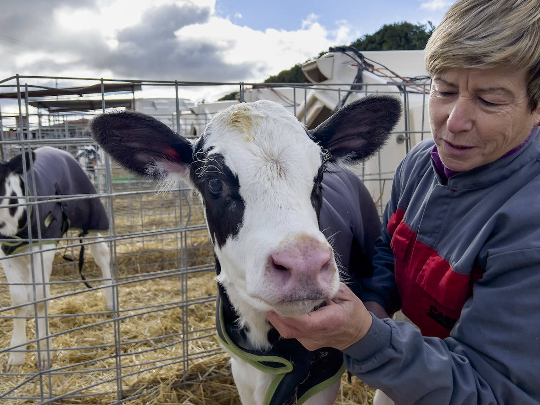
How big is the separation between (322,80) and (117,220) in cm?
553

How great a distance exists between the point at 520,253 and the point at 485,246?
0.13 metres

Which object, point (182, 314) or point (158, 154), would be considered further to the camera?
point (182, 314)

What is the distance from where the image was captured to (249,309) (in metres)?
1.60

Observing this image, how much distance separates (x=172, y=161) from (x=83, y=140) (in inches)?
59.9

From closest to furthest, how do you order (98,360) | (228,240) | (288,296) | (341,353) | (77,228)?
(288,296)
(228,240)
(341,353)
(98,360)
(77,228)

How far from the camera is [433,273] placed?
153cm

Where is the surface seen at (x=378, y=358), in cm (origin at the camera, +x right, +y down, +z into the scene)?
(33, 47, 120)

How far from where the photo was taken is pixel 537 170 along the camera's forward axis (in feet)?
4.44

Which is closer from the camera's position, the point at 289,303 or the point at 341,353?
the point at 289,303

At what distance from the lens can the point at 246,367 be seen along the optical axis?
5.85 feet

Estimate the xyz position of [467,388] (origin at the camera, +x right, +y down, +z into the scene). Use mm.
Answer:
(591, 558, 1203)

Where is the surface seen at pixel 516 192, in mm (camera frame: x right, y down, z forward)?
(817, -33, 1340)

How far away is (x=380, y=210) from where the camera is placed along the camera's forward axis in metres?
4.60

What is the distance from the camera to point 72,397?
2787 millimetres

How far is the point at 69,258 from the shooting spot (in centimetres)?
579

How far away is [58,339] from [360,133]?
351cm

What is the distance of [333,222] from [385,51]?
22.0ft

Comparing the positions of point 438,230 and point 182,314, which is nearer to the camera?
point 438,230

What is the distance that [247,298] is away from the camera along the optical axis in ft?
4.46

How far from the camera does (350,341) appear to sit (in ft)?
3.95

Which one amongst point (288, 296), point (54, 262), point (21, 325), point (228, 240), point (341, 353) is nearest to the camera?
point (288, 296)

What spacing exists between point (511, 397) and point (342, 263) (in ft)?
2.65
